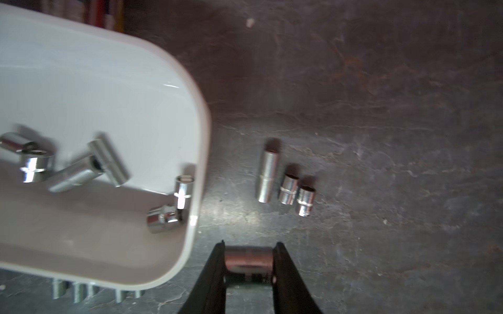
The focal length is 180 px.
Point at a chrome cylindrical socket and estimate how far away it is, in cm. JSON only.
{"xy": [306, 191], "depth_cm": 17.0}
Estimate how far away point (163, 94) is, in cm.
16.6
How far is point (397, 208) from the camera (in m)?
0.191
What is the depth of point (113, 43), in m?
0.103
